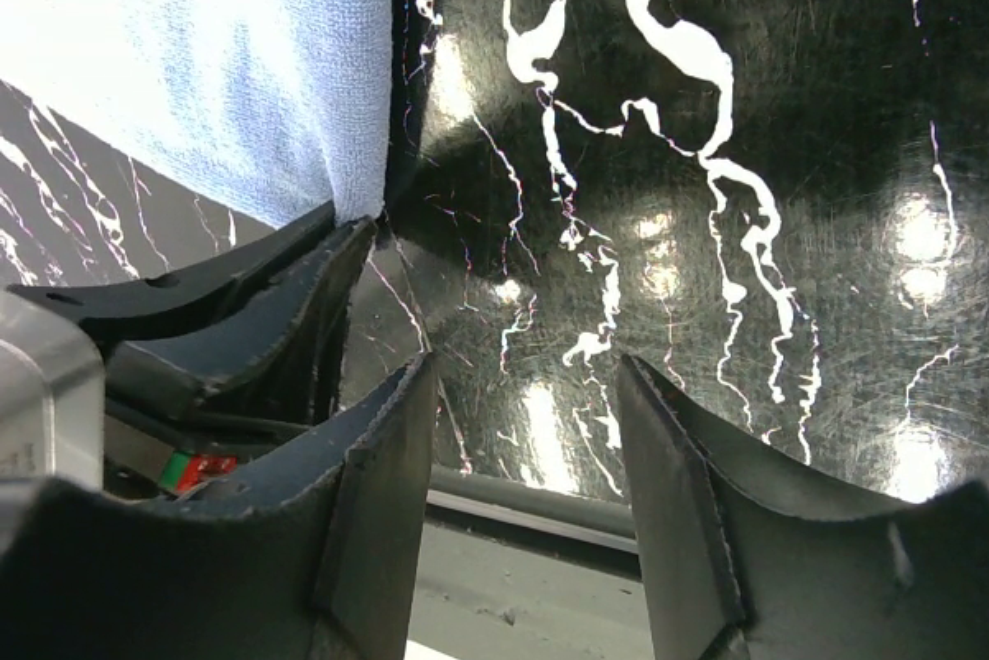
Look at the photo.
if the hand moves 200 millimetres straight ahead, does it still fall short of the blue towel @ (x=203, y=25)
No
